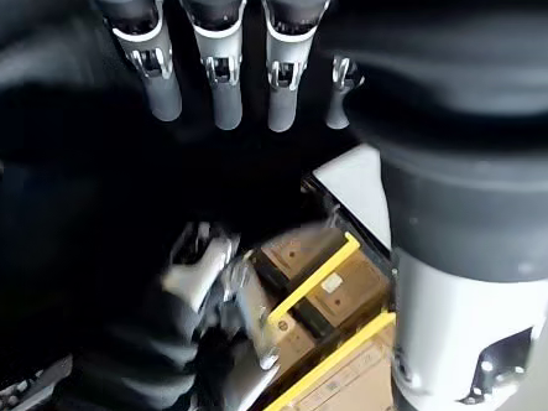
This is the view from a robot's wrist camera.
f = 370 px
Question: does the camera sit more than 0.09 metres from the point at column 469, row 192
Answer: No.

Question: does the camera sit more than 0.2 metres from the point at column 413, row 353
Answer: No.

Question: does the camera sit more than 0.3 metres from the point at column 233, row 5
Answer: No.

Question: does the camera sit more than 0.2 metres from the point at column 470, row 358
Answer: No.

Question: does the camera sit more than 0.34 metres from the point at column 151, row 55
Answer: No.

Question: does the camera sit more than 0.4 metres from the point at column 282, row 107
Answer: No.

